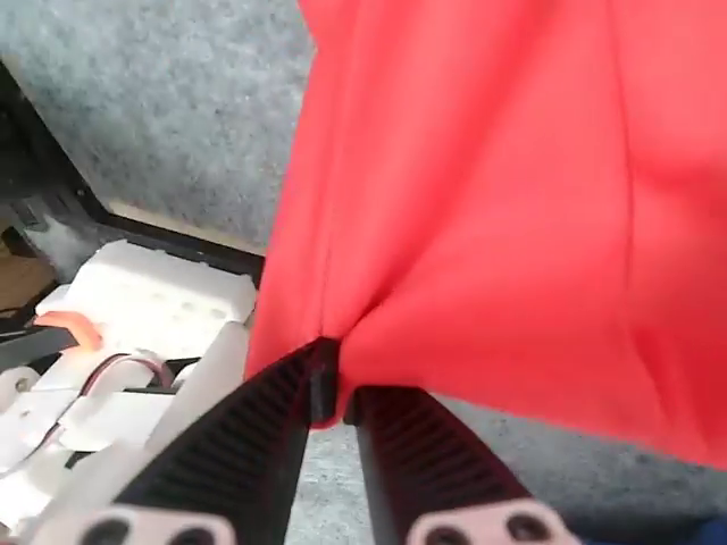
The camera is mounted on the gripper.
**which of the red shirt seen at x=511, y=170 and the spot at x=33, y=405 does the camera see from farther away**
The spot at x=33, y=405.

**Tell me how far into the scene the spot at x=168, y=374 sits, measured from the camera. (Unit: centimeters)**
18.8 centimeters.

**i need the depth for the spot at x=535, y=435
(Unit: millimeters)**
193 millimeters.

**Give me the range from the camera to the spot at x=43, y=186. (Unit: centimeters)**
17.3 centimeters.

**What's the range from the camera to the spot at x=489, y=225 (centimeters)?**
12.9 centimeters.

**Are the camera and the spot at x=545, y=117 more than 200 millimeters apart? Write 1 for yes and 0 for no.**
0

